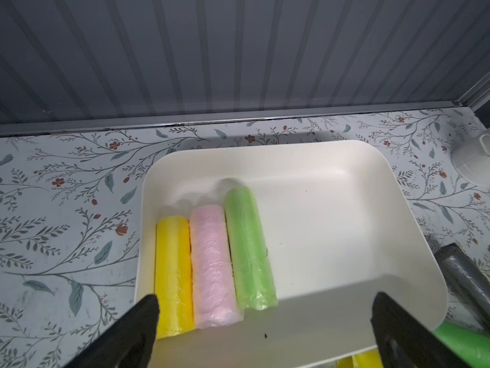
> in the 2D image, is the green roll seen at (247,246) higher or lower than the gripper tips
higher
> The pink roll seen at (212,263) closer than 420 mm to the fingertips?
yes
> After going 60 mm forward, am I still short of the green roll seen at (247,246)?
yes
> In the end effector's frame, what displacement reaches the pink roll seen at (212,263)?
left by 62 mm, down by 115 mm, forward by 131 mm
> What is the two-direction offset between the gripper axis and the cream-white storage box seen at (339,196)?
right by 137 mm, down by 110 mm
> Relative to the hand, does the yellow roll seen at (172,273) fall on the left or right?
left
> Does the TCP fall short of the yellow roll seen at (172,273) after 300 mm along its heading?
no
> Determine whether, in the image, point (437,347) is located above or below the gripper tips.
below
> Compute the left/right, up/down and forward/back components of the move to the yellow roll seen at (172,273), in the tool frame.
left by 108 mm, down by 117 mm, forward by 121 mm
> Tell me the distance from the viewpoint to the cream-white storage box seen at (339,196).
roughly 389 mm
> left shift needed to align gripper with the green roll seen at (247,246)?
yes
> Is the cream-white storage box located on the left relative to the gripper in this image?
no
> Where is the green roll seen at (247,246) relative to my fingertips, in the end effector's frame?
left by 21 mm, down by 107 mm, forward by 151 mm
